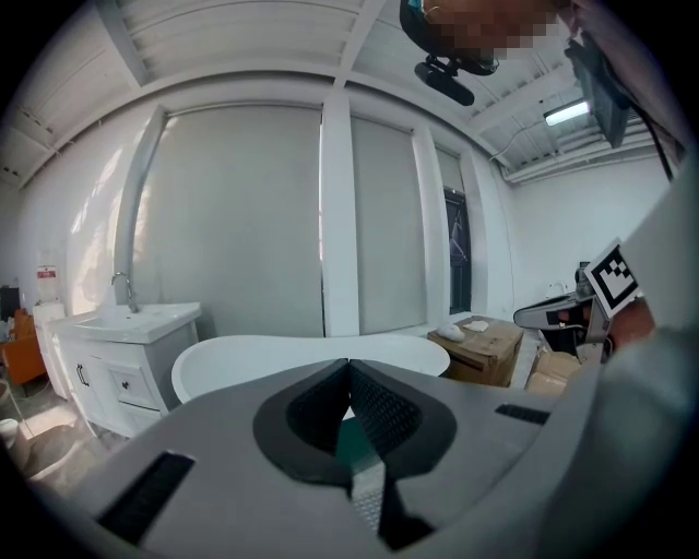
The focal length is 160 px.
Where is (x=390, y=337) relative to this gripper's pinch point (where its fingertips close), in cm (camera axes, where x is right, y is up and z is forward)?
(28.5, -35.4, 99.0)

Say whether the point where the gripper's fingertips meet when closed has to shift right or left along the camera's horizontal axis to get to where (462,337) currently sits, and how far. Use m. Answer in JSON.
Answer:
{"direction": "right", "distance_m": 0.684}

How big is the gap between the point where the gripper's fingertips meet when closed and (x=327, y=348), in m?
0.969

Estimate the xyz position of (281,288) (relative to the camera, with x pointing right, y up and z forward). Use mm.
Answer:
(-467, -63, 1101)

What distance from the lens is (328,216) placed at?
41.89 inches

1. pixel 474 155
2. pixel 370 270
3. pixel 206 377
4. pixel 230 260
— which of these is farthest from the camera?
pixel 474 155

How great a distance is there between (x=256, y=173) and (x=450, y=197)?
2107 millimetres

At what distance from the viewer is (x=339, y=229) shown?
3.575ft

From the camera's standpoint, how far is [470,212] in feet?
5.820

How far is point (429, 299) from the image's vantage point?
149.8 cm

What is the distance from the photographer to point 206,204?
886 mm

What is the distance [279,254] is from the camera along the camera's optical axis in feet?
3.565

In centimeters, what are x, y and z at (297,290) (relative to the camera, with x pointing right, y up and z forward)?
(-36.0, -7.9, 114.0)

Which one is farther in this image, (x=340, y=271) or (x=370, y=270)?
(x=370, y=270)

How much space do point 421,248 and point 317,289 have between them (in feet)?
3.433

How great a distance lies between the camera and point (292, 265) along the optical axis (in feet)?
3.677

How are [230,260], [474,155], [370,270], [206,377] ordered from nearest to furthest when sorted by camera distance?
[206,377]
[230,260]
[370,270]
[474,155]

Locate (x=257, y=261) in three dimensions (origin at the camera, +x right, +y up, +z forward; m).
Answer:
(-0.620, 0.125, 1.038)

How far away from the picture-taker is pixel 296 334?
1.147 metres

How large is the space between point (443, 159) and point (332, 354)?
8.074ft

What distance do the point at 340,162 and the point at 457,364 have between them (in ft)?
5.049

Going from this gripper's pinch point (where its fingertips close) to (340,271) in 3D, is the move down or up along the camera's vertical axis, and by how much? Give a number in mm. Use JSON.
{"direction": "up", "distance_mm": 110}

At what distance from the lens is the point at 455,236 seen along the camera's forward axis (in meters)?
1.898

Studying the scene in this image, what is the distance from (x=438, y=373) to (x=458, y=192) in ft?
7.024

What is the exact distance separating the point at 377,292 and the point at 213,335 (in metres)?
1.291

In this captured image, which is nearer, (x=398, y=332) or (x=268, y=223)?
(x=268, y=223)

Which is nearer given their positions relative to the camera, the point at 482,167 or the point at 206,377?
the point at 206,377
